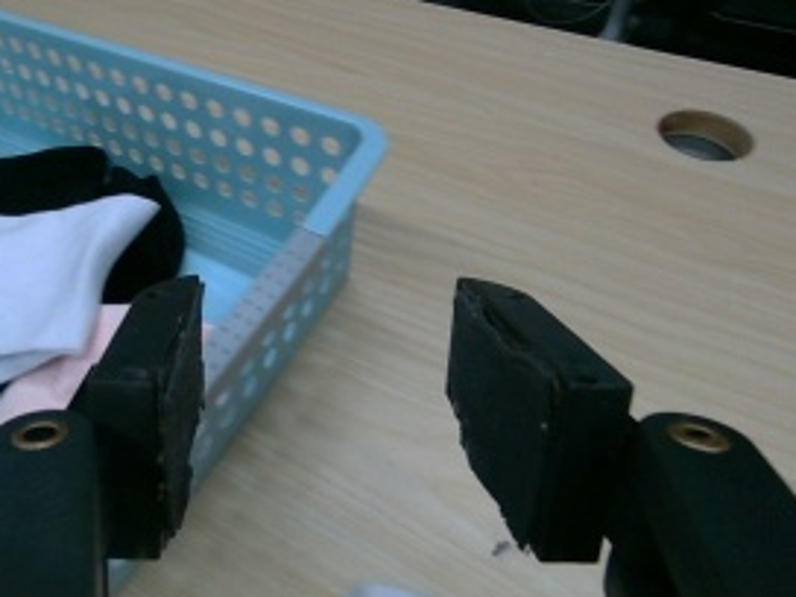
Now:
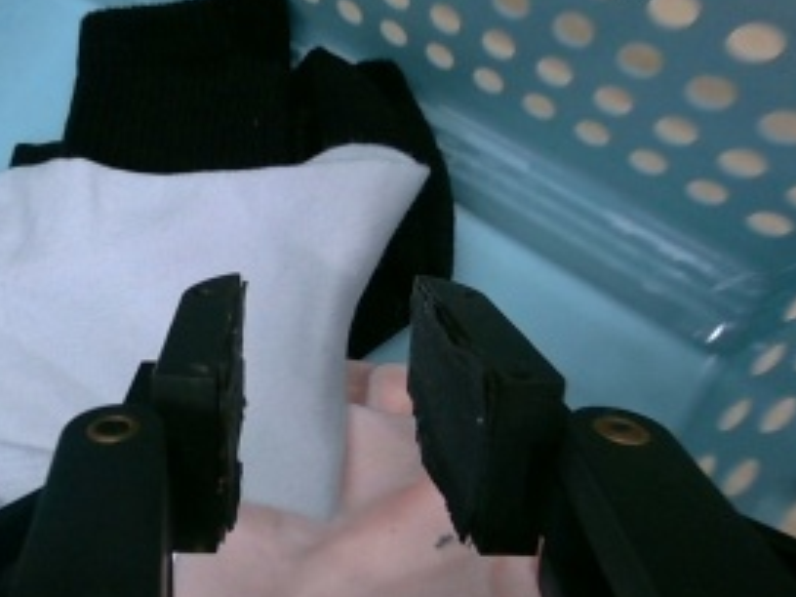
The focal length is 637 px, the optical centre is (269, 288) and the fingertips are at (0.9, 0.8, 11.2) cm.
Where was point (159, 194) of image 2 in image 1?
[14, 221]
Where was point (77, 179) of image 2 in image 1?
out of view
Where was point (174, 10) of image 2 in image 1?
[40, 156]
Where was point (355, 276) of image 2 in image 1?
[110, 254]
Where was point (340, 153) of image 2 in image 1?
[114, 199]
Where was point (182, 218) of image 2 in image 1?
[25, 229]
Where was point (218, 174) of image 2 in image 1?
[48, 210]
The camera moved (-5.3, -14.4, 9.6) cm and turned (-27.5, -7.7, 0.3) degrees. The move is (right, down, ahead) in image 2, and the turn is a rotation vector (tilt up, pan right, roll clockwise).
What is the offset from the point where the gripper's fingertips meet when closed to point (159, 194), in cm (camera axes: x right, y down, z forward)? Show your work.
In image 1: (14, 221)
Lens distortion: small
Corrected for the turn = (14, 221) rotated by (27.5, 7.7, -0.3) degrees = (72, -120)
Disparity in y = -120 − 194 = -314 px
Pixels from centre = -120 − 288 = -408 px
Depth = (focal length × move down − pixels from centre × move ahead) / disparity = (637 × (-14.4) − (-408) × 9.6) / (-314) = (-9172.8 − (-3916.8)) / (-314) = -5256 / (-314) = 16.7 cm
Right of the camera = (x − centre x) × depth / focal length = (159 − 269) × 16.7 / 637 = -2.9 cm
Down from the camera = (y − centre y) × depth / focal length = (194 − 288) × 16.7 / 637 = -2.5 cm
Offset = (right, down, depth) − fingertips = (-2.9, -2.5, 16.7) − (0.9, 0.8, 11.2) = (-3.8, -3.3, 5.5) cm
Is that point where the fingertips would close? no
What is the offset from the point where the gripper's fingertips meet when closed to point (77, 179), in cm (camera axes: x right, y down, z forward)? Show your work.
In image 1: out of view, so can't triangulate
Estimated depth ≈ 17.3 cm
Right of the camera = (x − centre x) × depth / focal length = (77 − 269) × 17.3 / 637 = -5.2 cm
Down from the camera = (y − centre y) × depth / focal length = (179 − 288) × 17.3 / 637 = -3.0 cm
Offset = (right, down, depth) − fingertips = (-5.2, -3.0, 17.3) − (0.9, 0.8, 11.2) = (-6.1, -3.8, 6.1) cm
Is that point where the fingertips would close? no
